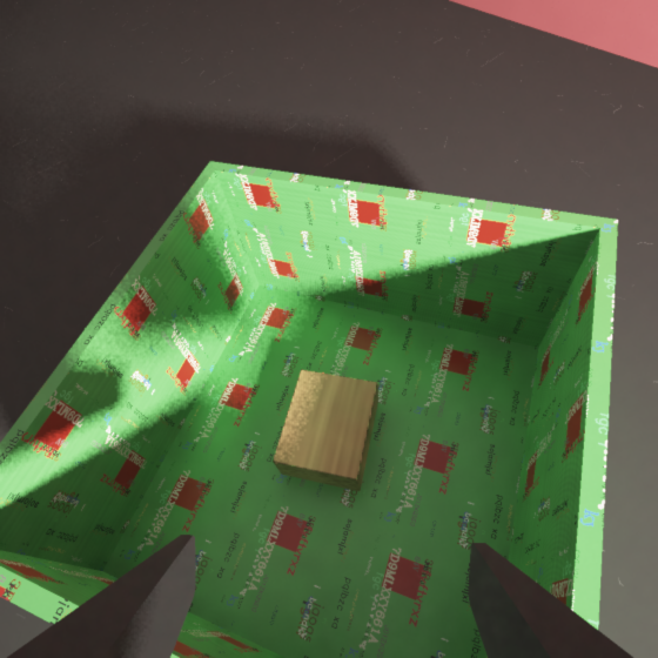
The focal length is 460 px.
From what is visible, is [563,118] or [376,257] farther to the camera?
[563,118]

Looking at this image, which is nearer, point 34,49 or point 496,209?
point 496,209

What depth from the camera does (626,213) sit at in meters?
0.27

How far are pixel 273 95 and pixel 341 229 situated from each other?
9.69 inches

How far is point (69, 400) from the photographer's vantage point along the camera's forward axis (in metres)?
0.15

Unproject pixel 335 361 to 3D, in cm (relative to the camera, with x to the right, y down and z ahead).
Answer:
(0.3, 1.7, 23.6)

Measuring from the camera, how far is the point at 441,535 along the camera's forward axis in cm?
18.6

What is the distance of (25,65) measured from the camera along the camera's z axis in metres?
0.48

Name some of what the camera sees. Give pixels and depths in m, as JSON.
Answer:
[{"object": "block", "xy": [328, 429], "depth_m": 0.196}, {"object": "bin", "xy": [219, 382], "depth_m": 0.237}]

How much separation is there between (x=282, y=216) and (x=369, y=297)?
6.3 centimetres

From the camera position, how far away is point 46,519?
15.8 cm

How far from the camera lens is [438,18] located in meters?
0.43

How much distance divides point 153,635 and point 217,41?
515 millimetres

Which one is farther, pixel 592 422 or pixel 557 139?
pixel 557 139

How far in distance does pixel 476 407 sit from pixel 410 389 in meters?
0.03

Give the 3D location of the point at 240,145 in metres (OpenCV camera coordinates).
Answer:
(-0.069, -0.144, 0.356)

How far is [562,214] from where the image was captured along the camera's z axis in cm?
16.5

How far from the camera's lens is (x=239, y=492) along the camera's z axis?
0.20m
